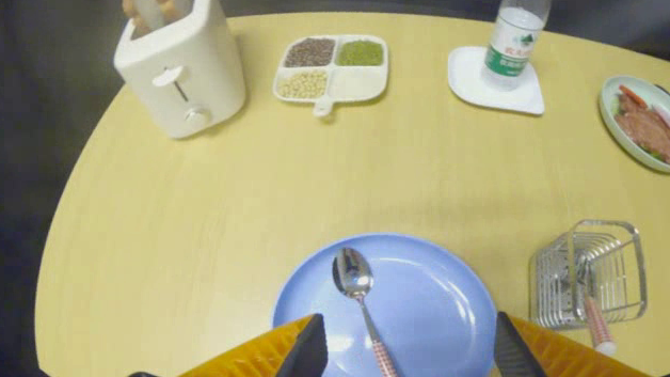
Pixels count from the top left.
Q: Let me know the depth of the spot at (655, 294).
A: 0.248 m.
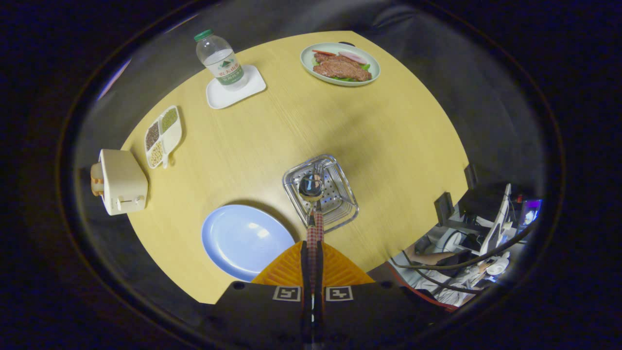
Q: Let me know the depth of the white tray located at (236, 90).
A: 0.276 m.
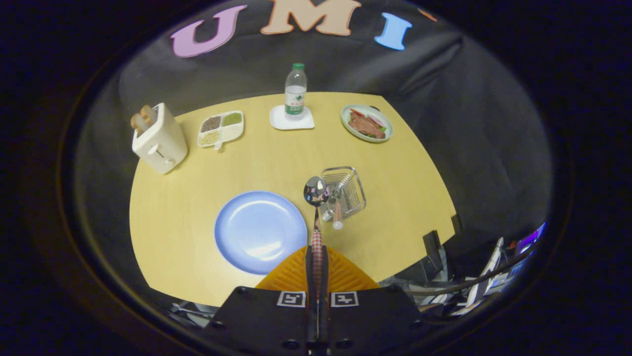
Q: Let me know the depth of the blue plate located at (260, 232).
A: 0.317 m.
